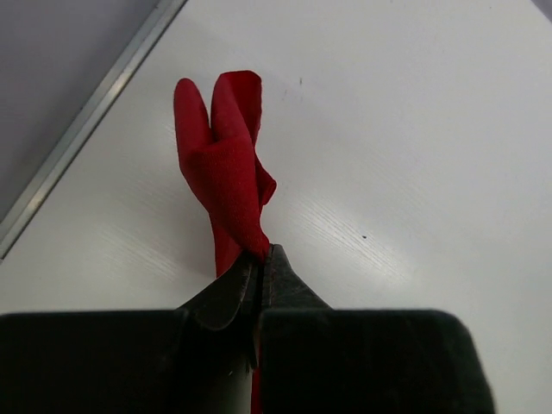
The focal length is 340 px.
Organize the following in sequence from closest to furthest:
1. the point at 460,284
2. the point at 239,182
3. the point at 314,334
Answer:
the point at 314,334 < the point at 239,182 < the point at 460,284

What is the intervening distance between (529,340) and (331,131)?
44.7 centimetres

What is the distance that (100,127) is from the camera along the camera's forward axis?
1.142ft

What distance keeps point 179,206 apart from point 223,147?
10.01 inches

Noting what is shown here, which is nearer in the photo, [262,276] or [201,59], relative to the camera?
[262,276]

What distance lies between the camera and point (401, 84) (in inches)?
16.31

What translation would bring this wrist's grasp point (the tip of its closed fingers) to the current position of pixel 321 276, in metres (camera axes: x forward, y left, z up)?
(0.274, -0.059, -0.065)

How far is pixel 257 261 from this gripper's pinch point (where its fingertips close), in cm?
3.2

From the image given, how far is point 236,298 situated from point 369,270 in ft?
1.245

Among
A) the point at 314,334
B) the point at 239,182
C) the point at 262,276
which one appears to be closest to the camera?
the point at 314,334

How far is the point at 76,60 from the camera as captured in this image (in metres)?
0.303

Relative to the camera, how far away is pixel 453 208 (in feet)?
1.487

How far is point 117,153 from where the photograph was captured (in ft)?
1.165

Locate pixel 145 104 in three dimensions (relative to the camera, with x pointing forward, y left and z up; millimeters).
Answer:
(355, 141, 113)

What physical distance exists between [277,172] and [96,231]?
208 mm

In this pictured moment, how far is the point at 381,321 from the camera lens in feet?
0.108

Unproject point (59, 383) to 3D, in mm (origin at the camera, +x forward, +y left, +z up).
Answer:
(30, 20, -15)

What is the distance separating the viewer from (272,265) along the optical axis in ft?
0.366

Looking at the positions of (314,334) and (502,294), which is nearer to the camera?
(314,334)

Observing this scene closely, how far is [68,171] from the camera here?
0.345 meters

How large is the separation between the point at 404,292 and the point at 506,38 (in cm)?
36.2

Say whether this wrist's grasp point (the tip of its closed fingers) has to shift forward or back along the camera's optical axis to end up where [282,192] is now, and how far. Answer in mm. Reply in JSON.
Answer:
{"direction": "forward", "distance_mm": 250}

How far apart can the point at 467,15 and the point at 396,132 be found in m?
0.174

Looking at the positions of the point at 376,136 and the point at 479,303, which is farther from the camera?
the point at 479,303

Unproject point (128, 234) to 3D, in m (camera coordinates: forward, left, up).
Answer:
(0.366, 0.163, -0.024)

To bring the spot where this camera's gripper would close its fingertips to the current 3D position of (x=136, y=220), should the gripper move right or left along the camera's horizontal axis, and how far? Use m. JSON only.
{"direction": "left", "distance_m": 0.149}

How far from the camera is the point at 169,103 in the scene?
0.359 metres
